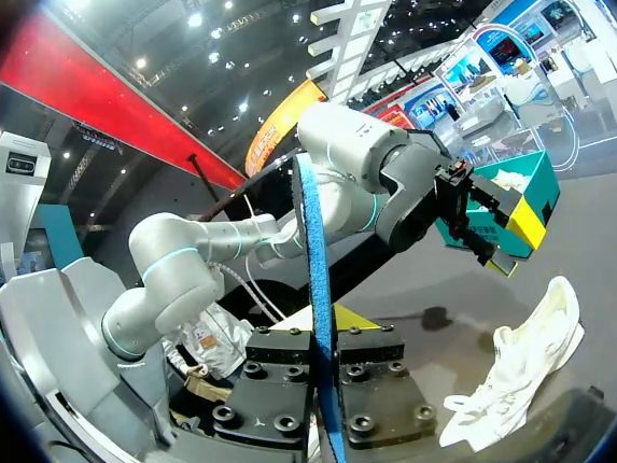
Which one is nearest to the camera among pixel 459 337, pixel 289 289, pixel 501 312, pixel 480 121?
pixel 501 312

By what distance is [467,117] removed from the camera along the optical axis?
4605mm

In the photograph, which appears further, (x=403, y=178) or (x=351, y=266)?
(x=351, y=266)

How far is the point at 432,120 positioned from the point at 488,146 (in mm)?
2366

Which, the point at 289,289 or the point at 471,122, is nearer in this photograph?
the point at 289,289

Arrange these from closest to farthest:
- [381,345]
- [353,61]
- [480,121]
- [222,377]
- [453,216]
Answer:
[381,345] < [453,216] < [222,377] < [480,121] < [353,61]

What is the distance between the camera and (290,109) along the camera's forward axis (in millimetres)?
5694

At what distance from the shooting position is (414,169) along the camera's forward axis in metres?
0.211

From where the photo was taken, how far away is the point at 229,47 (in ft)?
11.727

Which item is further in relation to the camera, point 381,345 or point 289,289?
point 289,289

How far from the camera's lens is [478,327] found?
33.5 centimetres

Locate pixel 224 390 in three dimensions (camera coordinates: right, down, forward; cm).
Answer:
(-70.8, 129.7, 144.3)

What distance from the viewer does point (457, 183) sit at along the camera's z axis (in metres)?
0.154

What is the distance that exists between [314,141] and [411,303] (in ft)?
1.723

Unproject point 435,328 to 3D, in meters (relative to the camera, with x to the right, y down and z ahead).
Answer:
(0.289, 0.230, 0.435)

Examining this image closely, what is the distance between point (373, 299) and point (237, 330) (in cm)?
80.4

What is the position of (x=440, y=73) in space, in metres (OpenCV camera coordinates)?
(4.131, -5.024, 5.051)

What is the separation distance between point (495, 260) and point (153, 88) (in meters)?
5.699

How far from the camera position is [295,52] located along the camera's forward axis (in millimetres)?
4544

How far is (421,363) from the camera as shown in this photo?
0.377 meters

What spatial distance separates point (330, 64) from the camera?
205.18 inches

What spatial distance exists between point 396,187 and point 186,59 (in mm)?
5372

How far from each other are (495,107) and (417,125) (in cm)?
261.9
